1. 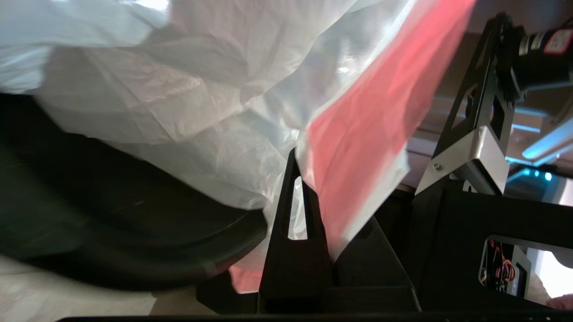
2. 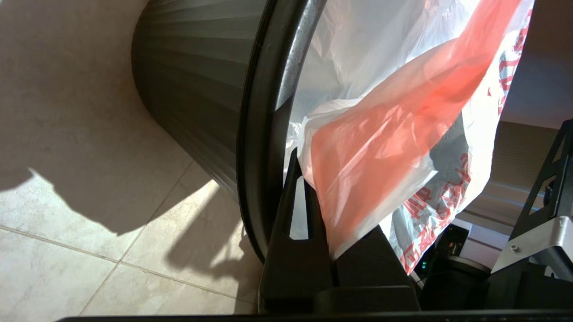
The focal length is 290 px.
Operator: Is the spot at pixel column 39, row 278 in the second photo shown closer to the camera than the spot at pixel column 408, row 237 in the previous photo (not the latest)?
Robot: yes
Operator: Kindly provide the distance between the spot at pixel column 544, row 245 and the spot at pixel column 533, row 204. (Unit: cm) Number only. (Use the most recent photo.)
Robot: 7.8
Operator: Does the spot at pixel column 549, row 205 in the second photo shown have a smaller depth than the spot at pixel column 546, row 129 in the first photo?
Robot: yes
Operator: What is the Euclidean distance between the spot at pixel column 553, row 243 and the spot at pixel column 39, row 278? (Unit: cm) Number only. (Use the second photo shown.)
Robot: 60.3
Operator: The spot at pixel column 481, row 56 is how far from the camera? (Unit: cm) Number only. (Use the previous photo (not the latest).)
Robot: 41.9
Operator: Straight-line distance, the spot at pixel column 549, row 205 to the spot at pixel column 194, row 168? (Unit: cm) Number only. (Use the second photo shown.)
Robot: 50.8
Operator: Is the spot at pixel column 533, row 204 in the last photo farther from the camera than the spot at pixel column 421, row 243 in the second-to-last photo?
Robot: yes
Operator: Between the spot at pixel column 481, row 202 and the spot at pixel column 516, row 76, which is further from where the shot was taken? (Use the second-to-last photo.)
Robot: spot at pixel column 516, row 76
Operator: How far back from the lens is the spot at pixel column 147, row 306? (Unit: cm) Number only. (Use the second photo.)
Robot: 38.7
